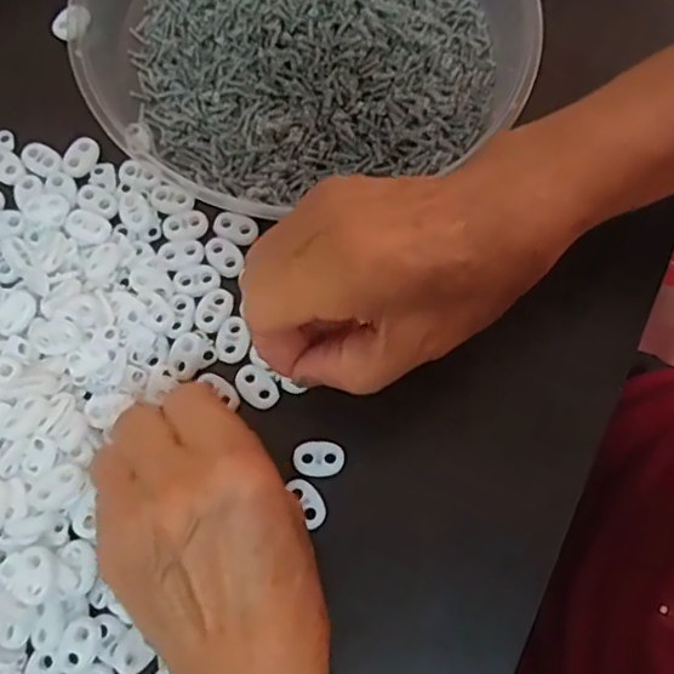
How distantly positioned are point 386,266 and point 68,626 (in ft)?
0.647

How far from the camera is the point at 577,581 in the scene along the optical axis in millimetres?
372

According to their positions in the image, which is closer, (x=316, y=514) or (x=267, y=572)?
(x=267, y=572)

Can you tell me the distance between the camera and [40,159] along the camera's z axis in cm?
35.5

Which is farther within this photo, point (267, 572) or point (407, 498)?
point (407, 498)

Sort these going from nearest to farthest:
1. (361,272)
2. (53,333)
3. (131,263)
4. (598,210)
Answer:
1. (361,272)
2. (598,210)
3. (53,333)
4. (131,263)

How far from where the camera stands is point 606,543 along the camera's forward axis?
365mm

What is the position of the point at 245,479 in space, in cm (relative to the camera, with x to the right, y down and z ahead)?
(-3.1, 4.8, 23.3)

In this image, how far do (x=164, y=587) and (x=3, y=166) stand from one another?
0.791 feet

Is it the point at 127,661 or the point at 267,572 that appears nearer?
the point at 267,572

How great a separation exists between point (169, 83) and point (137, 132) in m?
0.032

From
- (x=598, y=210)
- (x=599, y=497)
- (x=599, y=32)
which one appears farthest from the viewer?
(x=599, y=32)

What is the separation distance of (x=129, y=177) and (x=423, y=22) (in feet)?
0.579

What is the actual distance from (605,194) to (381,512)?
0.568 feet

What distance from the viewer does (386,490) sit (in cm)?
32.7

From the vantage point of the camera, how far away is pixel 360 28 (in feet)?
1.135

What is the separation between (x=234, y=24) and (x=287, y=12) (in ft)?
0.106

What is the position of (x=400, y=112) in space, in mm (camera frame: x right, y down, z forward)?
(33, -116, 355)

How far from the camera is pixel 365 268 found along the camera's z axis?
0.214 metres

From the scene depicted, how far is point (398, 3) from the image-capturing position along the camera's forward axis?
36.2 cm

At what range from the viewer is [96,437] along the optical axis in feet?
0.994

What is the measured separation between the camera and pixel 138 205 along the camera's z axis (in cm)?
34.6

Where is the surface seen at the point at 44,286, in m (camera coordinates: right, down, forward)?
(-0.138, -0.024, 0.324)
